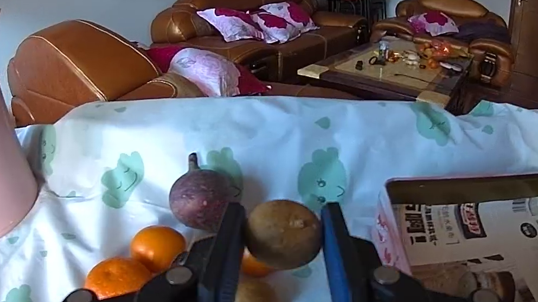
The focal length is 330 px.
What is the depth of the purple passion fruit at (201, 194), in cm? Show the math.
Real size ≈ 4.9 cm
Endpoints: (182, 223), (218, 171)
Size in pixels = √((218 - 182)² + (223 - 171)²) = 63 px
Depth = focal length × real size / size in pixels = 330 × 4.9 / 63 = 25.7 cm
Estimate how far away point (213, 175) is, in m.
0.252
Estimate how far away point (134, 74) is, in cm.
105.9
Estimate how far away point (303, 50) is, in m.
2.498
